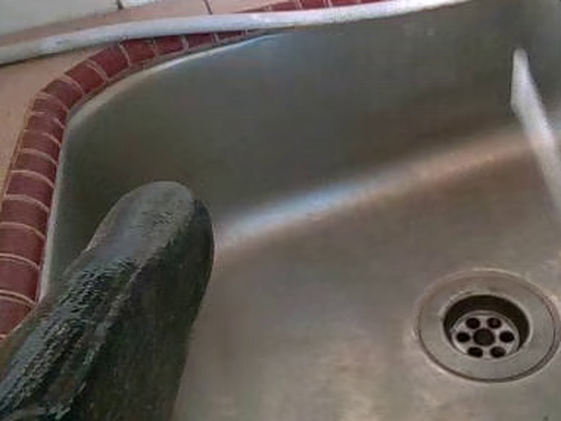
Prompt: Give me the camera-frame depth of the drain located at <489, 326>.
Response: It's roughly 0.371m from the lens.

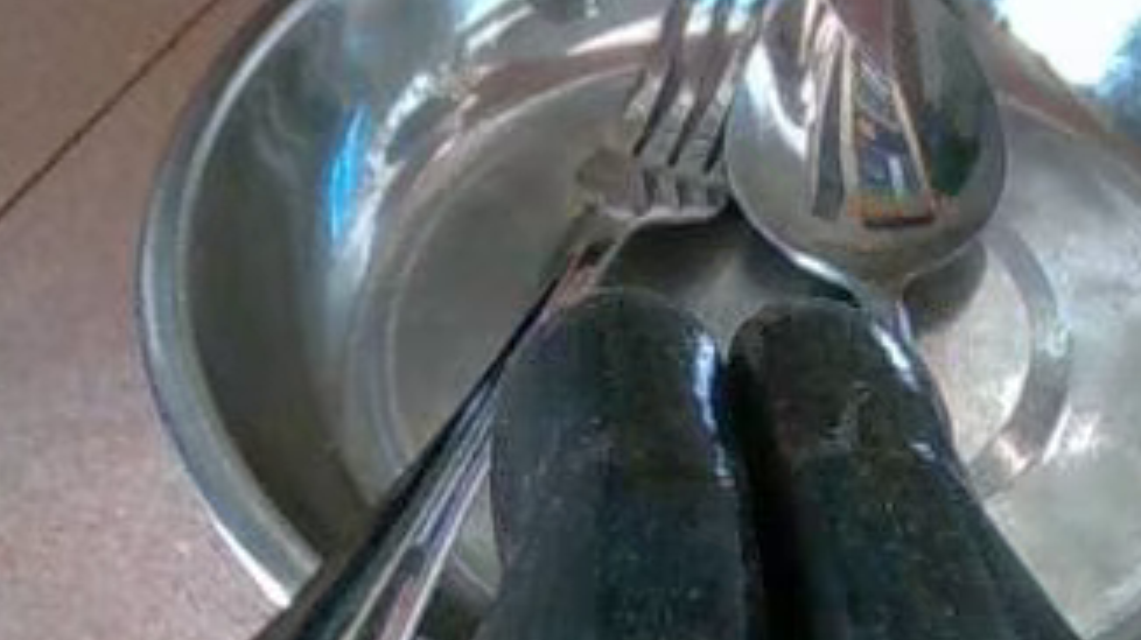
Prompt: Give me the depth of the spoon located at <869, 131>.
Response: It's roughly 0.195m from the lens.

